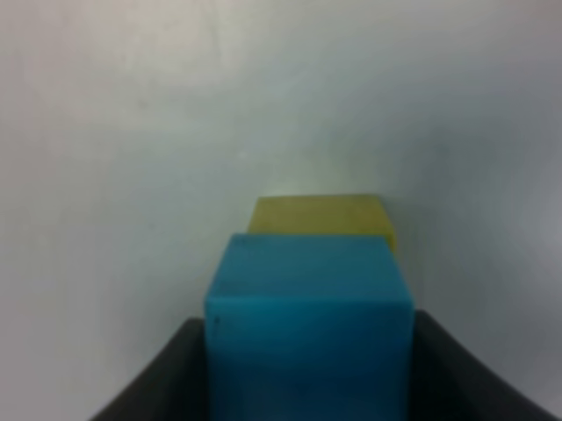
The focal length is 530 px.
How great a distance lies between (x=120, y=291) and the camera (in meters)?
0.186

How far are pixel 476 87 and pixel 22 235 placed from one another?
156 millimetres

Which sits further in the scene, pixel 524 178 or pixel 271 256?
pixel 524 178

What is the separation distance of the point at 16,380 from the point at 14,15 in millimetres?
123

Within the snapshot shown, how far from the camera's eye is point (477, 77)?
0.564 ft

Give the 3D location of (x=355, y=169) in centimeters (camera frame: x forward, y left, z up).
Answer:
(17.8, -2.4, 1.4)

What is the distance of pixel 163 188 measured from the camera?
0.582 feet

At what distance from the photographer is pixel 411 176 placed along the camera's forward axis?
7.08 inches

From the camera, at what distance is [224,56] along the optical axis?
0.547 feet

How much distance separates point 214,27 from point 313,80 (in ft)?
0.113

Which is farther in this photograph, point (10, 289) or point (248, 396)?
point (10, 289)

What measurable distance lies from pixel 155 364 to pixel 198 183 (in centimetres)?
7.7

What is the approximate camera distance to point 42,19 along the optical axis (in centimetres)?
16.2

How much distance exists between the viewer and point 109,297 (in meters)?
0.186

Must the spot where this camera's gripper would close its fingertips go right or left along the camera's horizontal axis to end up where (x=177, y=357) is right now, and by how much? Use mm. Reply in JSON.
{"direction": "left", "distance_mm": 25}

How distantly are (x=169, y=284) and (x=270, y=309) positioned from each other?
0.078 m

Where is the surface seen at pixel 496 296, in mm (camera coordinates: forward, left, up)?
(192, -76, -30)

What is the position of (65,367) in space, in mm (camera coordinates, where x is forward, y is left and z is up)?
(192, 77, -56)

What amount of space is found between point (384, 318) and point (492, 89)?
9.6 centimetres

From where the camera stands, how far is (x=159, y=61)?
0.167 metres

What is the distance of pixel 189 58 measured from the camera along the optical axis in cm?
16.7

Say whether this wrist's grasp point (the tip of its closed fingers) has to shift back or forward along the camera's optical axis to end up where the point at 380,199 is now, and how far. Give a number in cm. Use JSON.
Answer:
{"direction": "forward", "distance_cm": 6.1}

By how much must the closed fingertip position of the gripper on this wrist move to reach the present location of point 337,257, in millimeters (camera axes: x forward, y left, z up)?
(14, -11, 18)

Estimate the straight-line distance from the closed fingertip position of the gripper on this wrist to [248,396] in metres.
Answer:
0.016

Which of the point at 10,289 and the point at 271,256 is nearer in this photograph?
the point at 271,256
